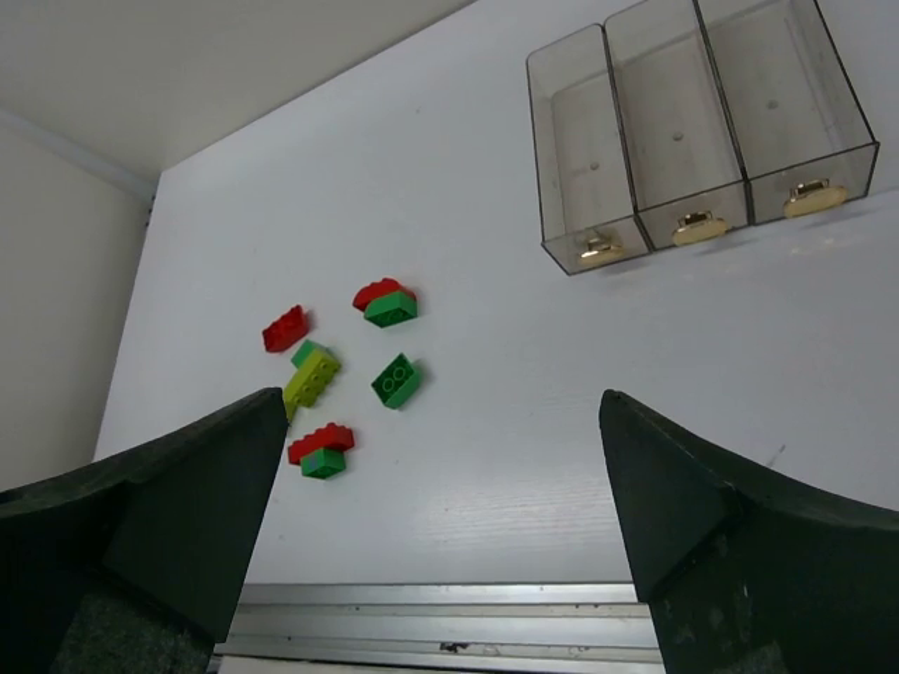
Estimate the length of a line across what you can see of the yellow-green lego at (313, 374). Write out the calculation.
Actual span ≈ 6.4 cm
Edge pixels: (294, 402), (328, 354)
Apparent span = √((328 - 294)² + (402 - 354)²) = 59 px
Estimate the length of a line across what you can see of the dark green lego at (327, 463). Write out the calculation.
Actual span ≈ 4.3 cm
Edge pixels: (301, 463), (344, 463)
Apparent span = 344 - 301 = 43 px
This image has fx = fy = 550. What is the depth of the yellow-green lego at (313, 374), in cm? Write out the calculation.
Depth = focal length · actual span / apparent span = 550 · 6.4 / 59 = 59.7 cm
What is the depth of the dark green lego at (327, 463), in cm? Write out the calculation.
Depth = focal length · actual span / apparent span = 550 · 4.3 / 43 = 55.0 cm
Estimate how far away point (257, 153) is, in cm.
86.0
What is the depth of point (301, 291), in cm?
69.5
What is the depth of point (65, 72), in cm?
80.6
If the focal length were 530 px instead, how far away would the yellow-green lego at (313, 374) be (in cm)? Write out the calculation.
Depth = focal length · actual span / apparent span = 530 · 6.4 / 59 = 57.5 cm
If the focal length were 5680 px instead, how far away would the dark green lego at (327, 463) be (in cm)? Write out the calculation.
Depth = focal length · actual span / apparent span = 5680 · 4.3 / 43 = 568.0 cm
